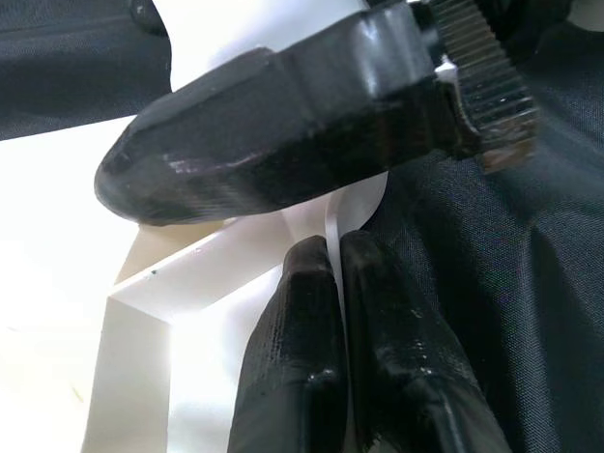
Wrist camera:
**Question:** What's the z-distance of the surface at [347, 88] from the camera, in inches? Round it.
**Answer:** 2 inches

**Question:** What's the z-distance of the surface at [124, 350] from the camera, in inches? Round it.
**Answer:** 4 inches

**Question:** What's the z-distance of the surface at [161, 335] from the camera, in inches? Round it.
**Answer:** 5 inches

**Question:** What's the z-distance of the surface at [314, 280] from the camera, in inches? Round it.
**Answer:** 3 inches

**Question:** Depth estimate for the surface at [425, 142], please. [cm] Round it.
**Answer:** 6 centimeters

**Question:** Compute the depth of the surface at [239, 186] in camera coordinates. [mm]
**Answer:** 60 millimeters

